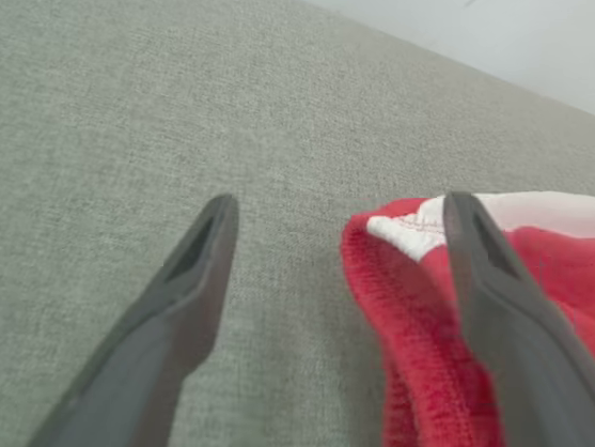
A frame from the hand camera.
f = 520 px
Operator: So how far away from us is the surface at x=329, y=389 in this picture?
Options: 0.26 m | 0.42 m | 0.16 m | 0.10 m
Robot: 0.16 m
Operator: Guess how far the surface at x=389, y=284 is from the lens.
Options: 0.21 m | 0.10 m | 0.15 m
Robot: 0.15 m
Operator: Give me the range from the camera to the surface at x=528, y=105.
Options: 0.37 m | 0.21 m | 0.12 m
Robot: 0.37 m
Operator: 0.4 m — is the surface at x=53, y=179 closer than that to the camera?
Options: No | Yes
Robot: Yes
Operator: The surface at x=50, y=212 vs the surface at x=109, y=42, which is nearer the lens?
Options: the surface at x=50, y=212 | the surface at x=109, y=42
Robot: the surface at x=50, y=212
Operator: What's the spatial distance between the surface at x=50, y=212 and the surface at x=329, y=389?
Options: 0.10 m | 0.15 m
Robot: 0.10 m
